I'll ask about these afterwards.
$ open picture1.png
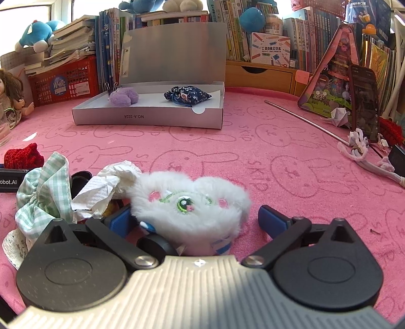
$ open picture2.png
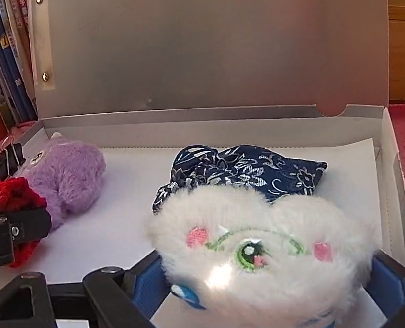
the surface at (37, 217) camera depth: 20 centimetres.
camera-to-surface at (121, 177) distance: 27 centimetres.
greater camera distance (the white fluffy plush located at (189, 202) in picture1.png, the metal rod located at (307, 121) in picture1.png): The metal rod.
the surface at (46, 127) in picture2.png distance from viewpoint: 32 centimetres.
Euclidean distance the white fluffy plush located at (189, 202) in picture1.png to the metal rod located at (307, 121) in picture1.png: 34 centimetres.
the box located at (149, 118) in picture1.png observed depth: 30 centimetres.
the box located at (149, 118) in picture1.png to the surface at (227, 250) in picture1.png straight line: 24 centimetres.
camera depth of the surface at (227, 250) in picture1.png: 11 centimetres.
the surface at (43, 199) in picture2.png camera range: 21 centimetres.
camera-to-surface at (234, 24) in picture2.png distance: 25 centimetres.
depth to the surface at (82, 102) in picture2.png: 32 centimetres.
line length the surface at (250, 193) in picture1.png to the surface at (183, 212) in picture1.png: 9 centimetres.
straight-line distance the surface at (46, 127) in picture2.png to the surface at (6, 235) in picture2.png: 18 centimetres.
